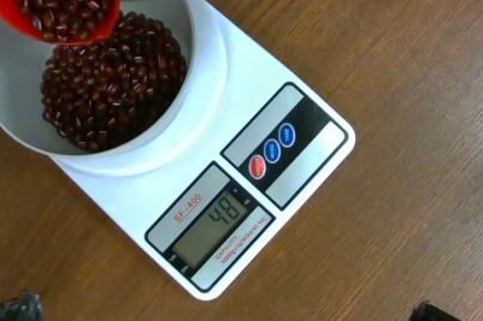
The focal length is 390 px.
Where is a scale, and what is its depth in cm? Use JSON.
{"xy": [201, 188], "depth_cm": 25.5}
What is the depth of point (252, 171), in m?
0.256
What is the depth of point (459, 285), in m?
0.255
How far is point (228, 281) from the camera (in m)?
0.252
